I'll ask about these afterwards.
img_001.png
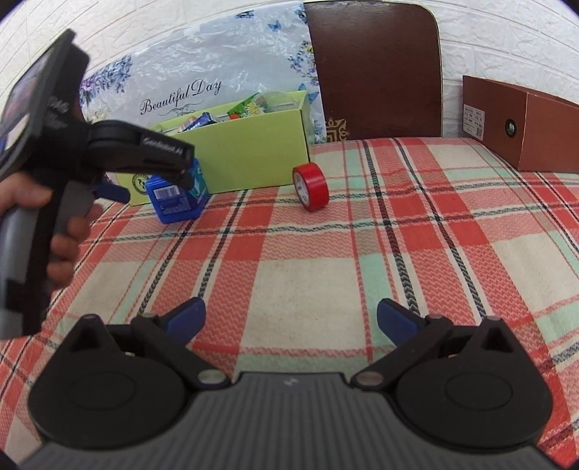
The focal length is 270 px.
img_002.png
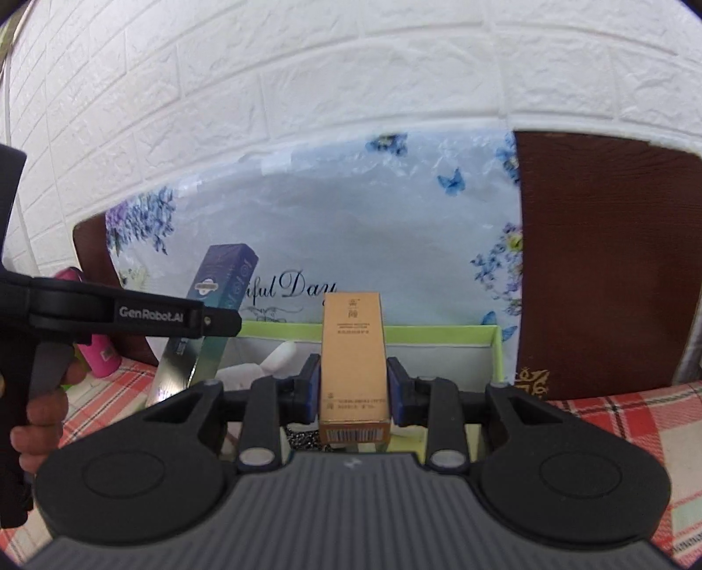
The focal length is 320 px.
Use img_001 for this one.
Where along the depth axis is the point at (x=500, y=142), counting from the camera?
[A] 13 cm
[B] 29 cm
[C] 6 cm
[B] 29 cm
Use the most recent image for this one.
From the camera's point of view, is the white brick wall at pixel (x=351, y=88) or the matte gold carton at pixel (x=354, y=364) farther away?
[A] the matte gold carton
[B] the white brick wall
[B] the white brick wall
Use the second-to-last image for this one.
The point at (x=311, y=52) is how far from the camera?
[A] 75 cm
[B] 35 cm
[B] 35 cm
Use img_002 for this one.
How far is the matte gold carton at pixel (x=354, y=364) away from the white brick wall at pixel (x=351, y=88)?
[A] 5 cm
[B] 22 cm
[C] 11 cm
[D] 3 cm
[B] 22 cm
